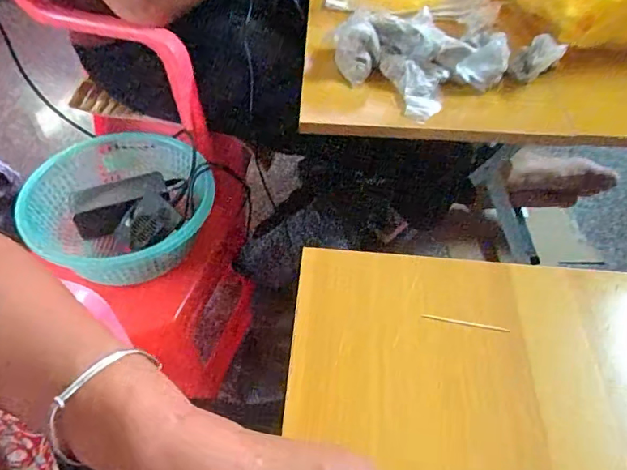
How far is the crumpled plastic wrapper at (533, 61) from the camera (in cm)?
55.3
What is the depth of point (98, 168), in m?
0.63
